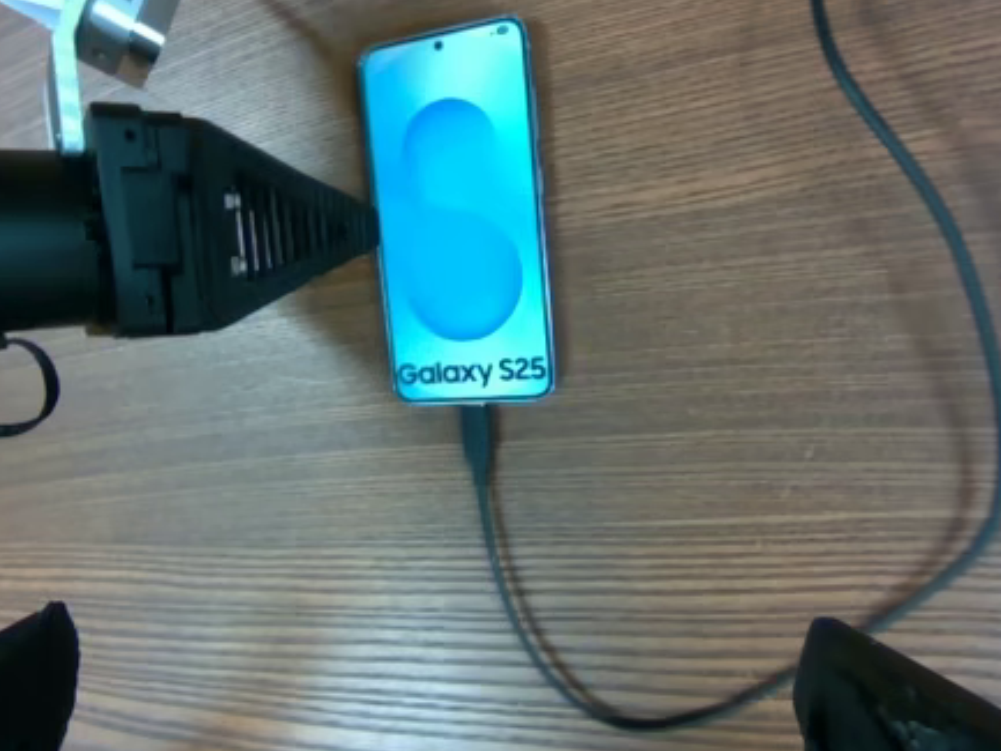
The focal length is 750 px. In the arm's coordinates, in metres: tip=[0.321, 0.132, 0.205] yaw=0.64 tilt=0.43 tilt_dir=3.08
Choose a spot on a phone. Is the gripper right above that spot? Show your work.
Phone: at (447, 79)
Going straight down, the gripper lands at: (621, 387)
Gap right in the image ≈ -0.070 m
Gap up in the image ≈ 0.119 m
Image right, in the arm's axes = (cos(yaw), sin(yaw)) = (cos(0.64), sin(0.64)) = (0.802, 0.597)
Image up, in the arm's axes = (-sin(yaw), cos(yaw)) = (-0.597, 0.802)
Move = gap right × image right + gap up × image up = -0.070 × (0.802, 0.597) + 0.119 × (-0.597, 0.802) = (-0.127, 0.054) m
New position = tip + move = (0.321, 0.132) + (-0.127, 0.054) = (0.194, 0.186) m
Distance to move = √((-0.127)² + 0.054²) = 0.138 m
Lined up (within 0.02 m)? 0.138 ≥ 0.02, so no
